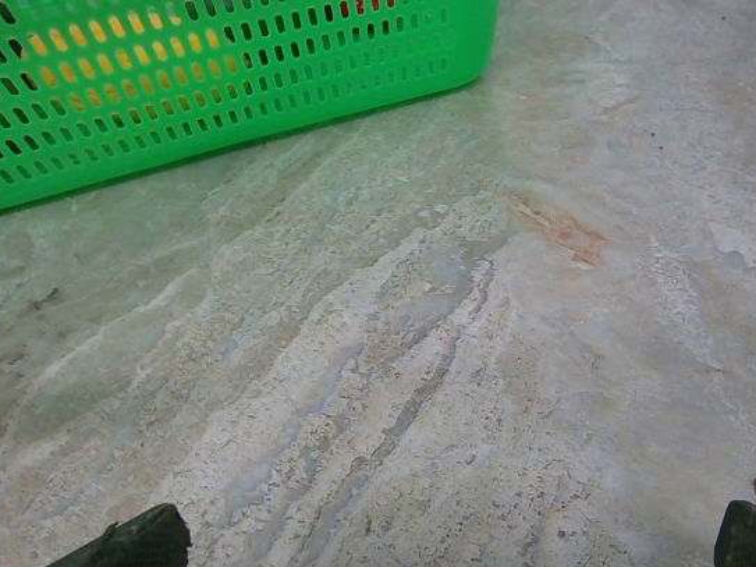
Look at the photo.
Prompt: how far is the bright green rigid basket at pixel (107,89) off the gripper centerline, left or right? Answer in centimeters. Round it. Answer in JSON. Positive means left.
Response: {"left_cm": 15}

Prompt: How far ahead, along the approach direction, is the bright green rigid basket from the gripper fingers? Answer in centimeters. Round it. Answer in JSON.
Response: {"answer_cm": 18}

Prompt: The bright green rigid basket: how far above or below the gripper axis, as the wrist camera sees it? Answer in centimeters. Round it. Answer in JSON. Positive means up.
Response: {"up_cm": 7}

